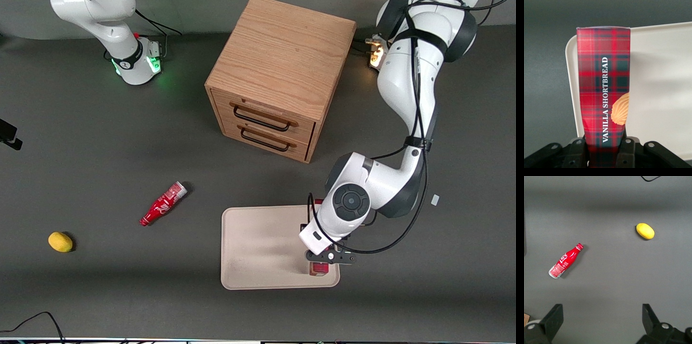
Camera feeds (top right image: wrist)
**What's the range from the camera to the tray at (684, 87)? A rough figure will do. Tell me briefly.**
Around 10 in.

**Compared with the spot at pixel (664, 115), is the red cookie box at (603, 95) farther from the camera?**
no

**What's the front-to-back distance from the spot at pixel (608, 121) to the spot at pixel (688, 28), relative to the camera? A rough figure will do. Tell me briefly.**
Roughly 6 in farther from the camera.

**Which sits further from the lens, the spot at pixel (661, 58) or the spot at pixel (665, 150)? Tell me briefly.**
the spot at pixel (661, 58)

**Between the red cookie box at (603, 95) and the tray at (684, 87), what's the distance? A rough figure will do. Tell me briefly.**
Best guess: 9 in.

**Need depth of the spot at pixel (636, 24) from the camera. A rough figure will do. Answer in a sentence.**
I'd estimate 10 in.

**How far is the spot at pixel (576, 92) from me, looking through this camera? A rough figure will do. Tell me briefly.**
About 10 in from the camera.

